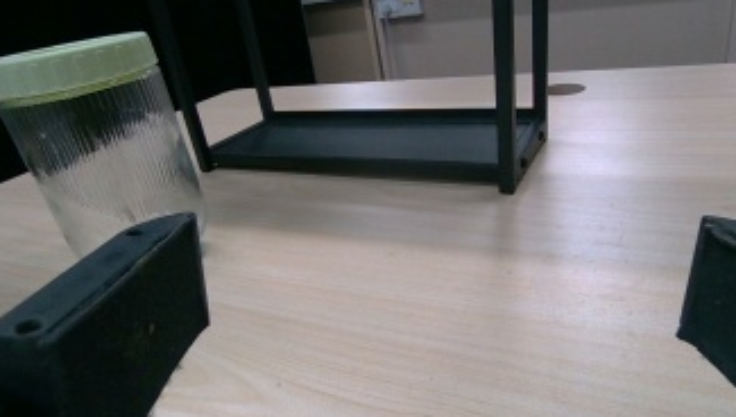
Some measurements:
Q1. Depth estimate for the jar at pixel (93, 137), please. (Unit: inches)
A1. about 10.0 in

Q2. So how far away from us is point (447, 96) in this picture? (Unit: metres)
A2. about 0.571 m

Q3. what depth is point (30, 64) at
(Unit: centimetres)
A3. about 23.3 cm

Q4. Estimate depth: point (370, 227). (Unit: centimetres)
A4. about 31.8 cm

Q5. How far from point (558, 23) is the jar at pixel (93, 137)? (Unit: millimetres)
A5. about 1577 mm

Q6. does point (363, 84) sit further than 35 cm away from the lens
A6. yes

